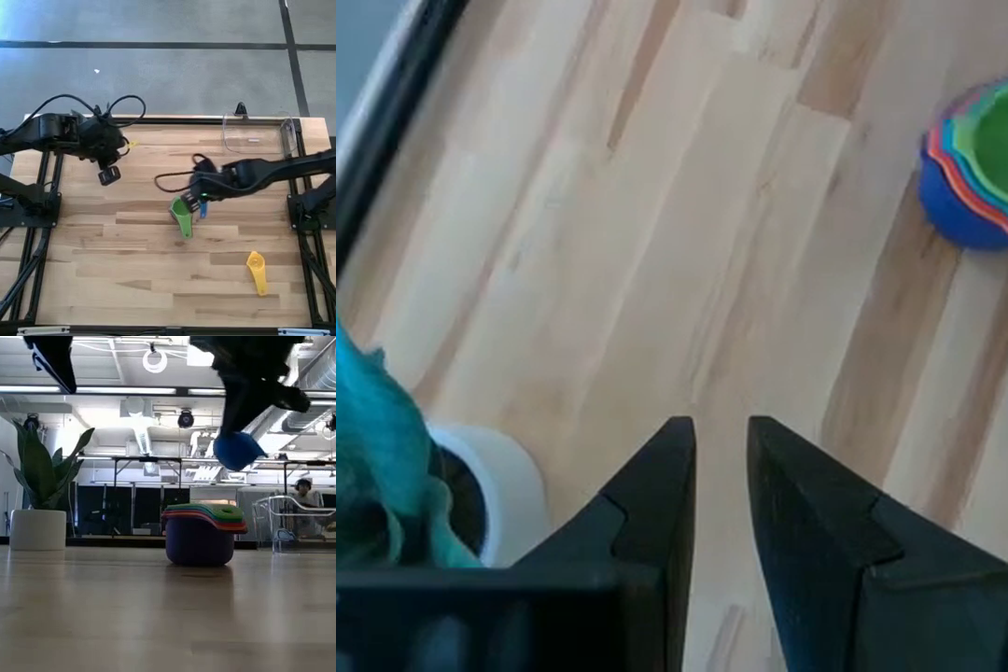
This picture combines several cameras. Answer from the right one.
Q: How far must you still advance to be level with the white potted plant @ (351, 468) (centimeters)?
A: 10.2 cm
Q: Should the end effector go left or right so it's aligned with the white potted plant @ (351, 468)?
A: Left
